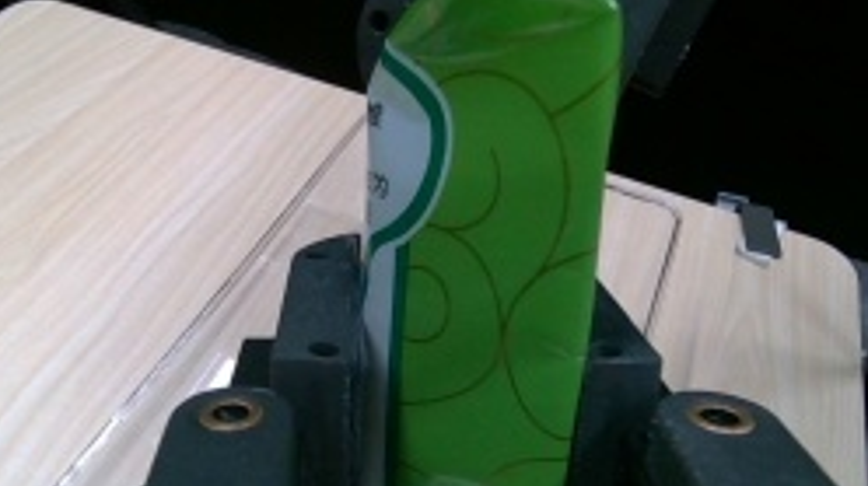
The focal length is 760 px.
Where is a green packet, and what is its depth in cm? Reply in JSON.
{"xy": [491, 96], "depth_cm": 7.0}
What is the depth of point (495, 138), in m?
0.072
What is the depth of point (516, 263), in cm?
7.6
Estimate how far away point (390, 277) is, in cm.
7.8
